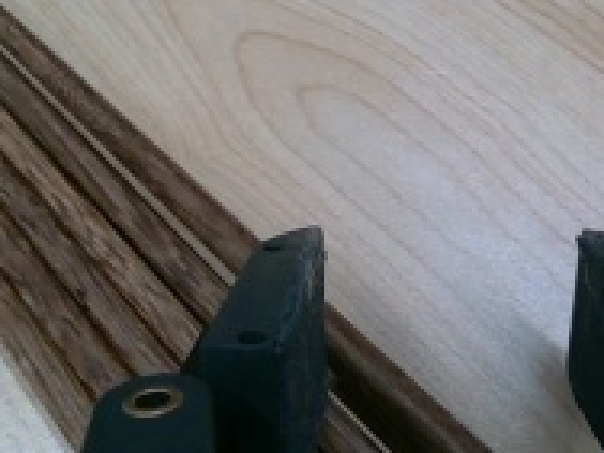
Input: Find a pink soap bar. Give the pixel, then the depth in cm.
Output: I don't see any pink soap bar in this image.
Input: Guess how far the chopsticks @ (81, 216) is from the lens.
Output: 13.5 centimeters or so.
